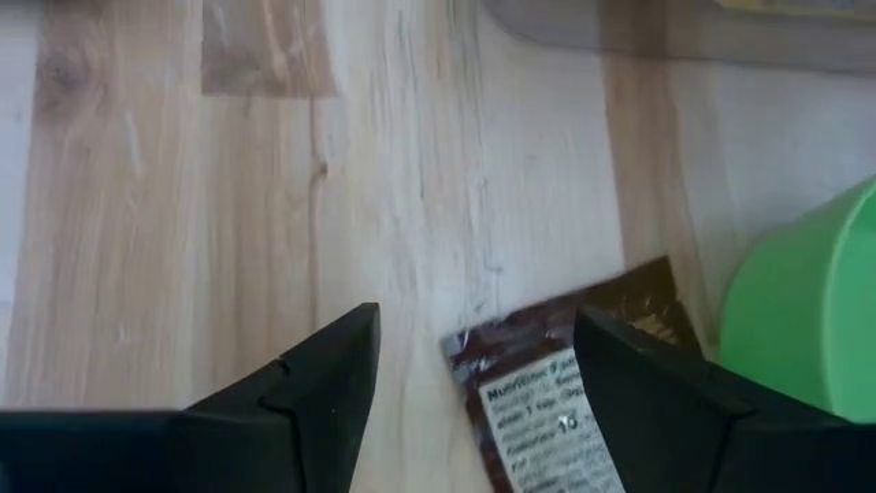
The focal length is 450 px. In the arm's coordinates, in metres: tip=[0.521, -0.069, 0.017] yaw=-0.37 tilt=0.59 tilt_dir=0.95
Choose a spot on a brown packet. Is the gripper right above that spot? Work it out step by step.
Brown packet: at (509, 355)
Going straight down, the gripper lands at: (460, 327)
Gap right in the picture ≈ 0.015 m
Gap up in the picture ≈ -0.008 m
Picture right, in the arm's axes = (cos(yaw), sin(yaw)) = (cos(-0.37), sin(-0.37)) = (0.932, -0.362)
Picture up, in the arm's axes = (-sin(yaw), cos(yaw)) = (0.362, 0.932)
Move = gap right × picture right + gap up × picture up = 0.015 × (0.932, -0.362) + (-0.008) × (0.362, 0.932) = (0.011, -0.013) m
Goal = tip + move = (0.521, -0.069) + (0.011, -0.013) = (0.532, -0.082) m
Length of the move = √(0.011² + (-0.013)²) = 0.017 m
Lined up (within 0.02 m)? 0.017 < 0.02, so yes
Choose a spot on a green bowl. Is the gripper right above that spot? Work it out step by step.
Green bowl: at (798, 326)
Going straight down, the gripper lands at: (460, 327)
Gap right in the picture ≈ 0.079 m
Gap up in the picture ≈ -0.001 m
Picture right, in the arm's axes = (cos(yaw), sin(yaw)) = (cos(-0.37), sin(-0.37)) = (0.932, -0.362)
Picture up, in the arm's axes = (-sin(yaw), cos(yaw)) = (0.362, 0.932)
Move = gap right × picture right + gap up × picture up = 0.079 × (0.932, -0.362) + (-0.001) × (0.362, 0.932) = (0.073, -0.030) m
Goal = tip + move = (0.521, -0.069) + (0.073, -0.030) = (0.594, -0.099) m
Length of the move = √(0.073² + (-0.030)²) = 0.079 m
Lined up (within 0.02 m)? 0.079 ≥ 0.02, so no
